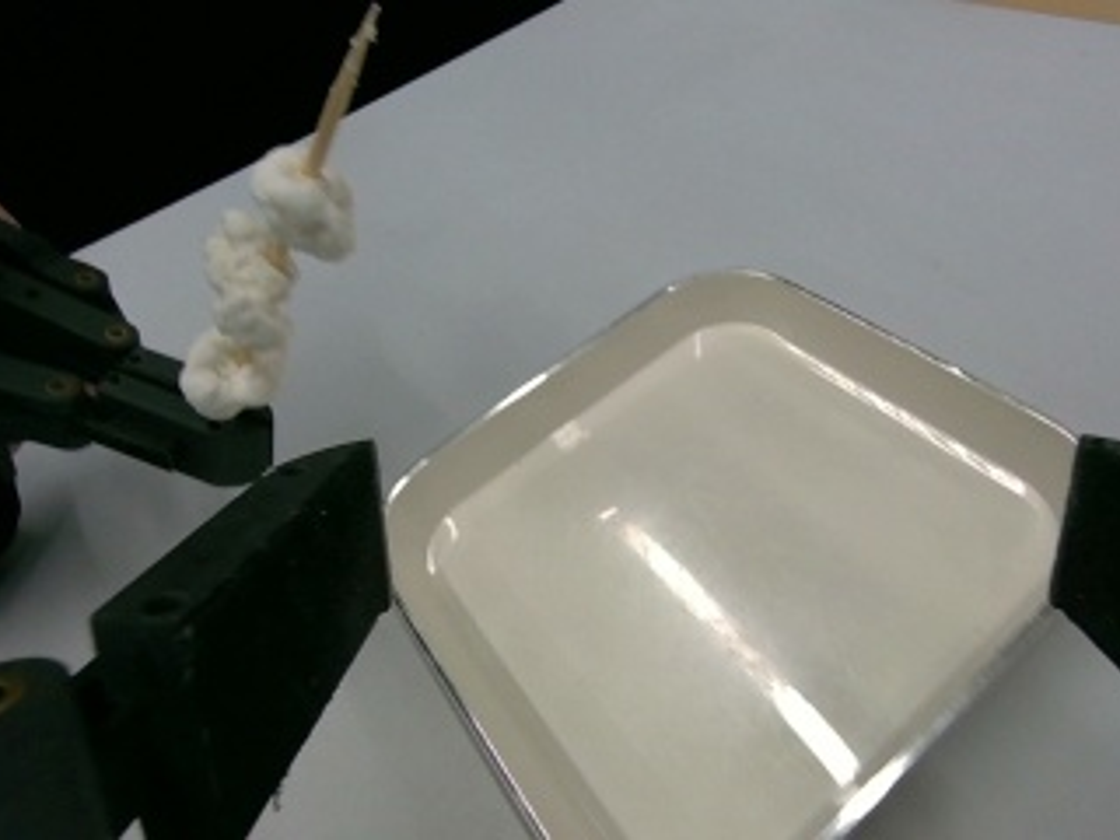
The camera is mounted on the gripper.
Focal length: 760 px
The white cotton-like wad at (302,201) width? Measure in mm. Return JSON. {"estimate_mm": 16}
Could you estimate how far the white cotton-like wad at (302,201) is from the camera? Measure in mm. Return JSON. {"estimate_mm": 150}
